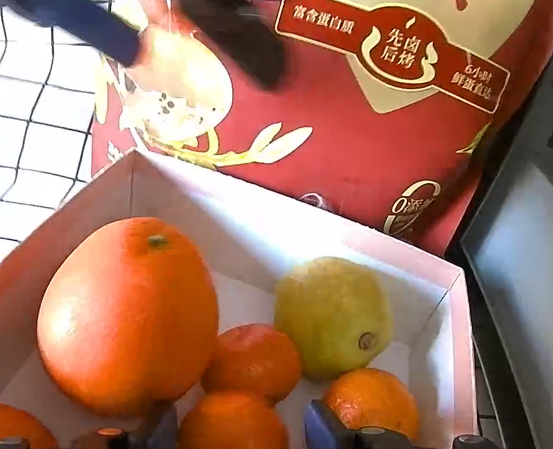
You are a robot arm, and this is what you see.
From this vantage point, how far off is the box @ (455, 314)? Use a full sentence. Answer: The box @ (455, 314) appears at a camera distance of 21.5 centimeters.
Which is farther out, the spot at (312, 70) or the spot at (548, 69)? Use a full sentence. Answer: Of the spot at (312, 70) and the spot at (548, 69), the one sitting further away is the spot at (548, 69).
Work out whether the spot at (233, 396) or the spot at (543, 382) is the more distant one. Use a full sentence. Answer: When the spot at (233, 396) and the spot at (543, 382) are compared by camera distance, the farther is the spot at (543, 382).
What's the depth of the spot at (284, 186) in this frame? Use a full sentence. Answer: Seen from the camera, the spot at (284, 186) lies at a depth of 25.0 centimeters.
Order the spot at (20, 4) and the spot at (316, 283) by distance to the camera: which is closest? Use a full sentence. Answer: Of the spot at (20, 4) and the spot at (316, 283), the lower depth value goes to the spot at (20, 4).
